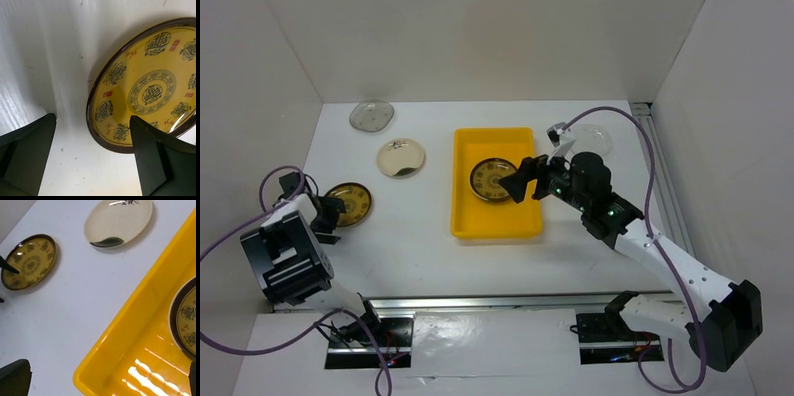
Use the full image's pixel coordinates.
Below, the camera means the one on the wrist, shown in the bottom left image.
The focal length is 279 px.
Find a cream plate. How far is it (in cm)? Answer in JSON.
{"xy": [118, 217], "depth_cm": 57.5}
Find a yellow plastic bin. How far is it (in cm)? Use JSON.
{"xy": [120, 375], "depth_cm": 42.9}
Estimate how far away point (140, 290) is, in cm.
40.4
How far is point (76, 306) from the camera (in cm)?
52.5
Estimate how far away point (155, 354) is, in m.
0.42
